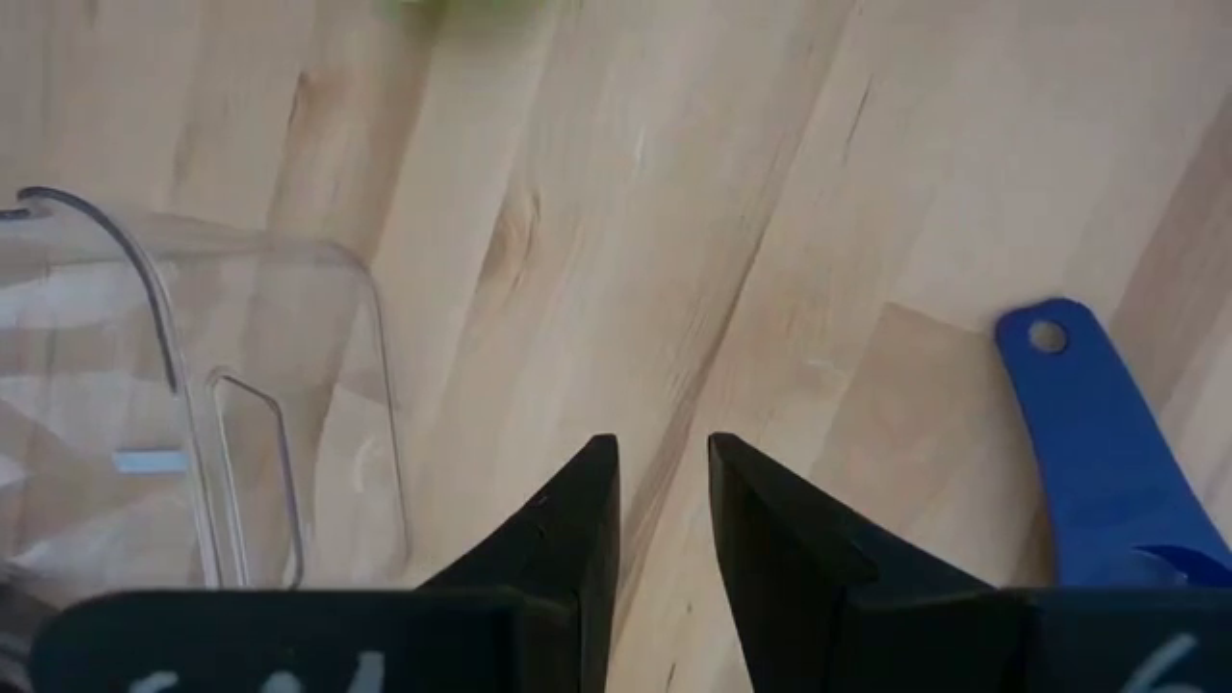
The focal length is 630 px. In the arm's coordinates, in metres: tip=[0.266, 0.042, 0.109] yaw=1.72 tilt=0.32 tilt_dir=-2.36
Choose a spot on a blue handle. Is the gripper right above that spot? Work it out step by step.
Blue handle: pixel (1136, 536)
Where the gripper would land: (700, 365)
Error right in the image ≈ 0.134 m
Error up in the image ≈ -0.046 m
Image right, in the arm's axes = (cos(yaw), sin(yaw)) = (cos(1.72), sin(1.72)) = (-0.149, 0.989)
Image up, in the arm's axes = (-sin(yaw), cos(yaw)) = (-0.989, -0.149)
Move = error right * image right + error up * image up = 0.134 * (-0.149, 0.989) + (-0.046) * (-0.989, -0.149) = (0.026, 0.139) m
Target = tip + move = (0.266, 0.042) + (0.026, 0.139) = (0.292, 0.181) m
Length of the move = sqrt(0.026^2 + 0.139^2) = 0.141 m
Lined up (within 0.02 m)? 0.141 >= 0.02, so no
